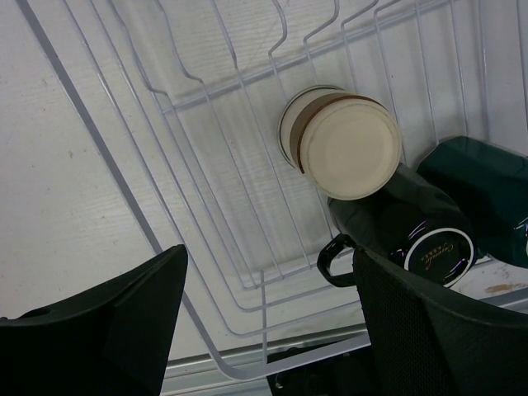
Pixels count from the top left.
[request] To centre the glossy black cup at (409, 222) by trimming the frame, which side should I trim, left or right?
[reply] Left.
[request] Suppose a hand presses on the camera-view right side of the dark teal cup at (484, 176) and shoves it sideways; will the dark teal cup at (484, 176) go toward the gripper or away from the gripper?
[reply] Toward the gripper.
